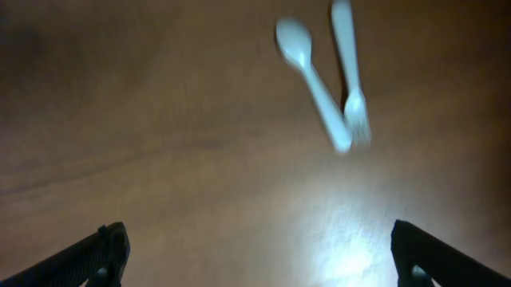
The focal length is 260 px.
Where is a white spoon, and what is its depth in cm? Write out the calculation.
Position in the image: (293, 37)
Endpoints: (285, 18), (342, 152)
Apparent span = √((342 − 285)² + (152 − 18)²) = 146 px
Real span ≈ 16.6 cm
Distance = focal length × real span / apparent span = 260 × 16.6 / 146 = 29.6 cm
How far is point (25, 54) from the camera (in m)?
0.26
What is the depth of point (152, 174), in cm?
27.7
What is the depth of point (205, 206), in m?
0.28
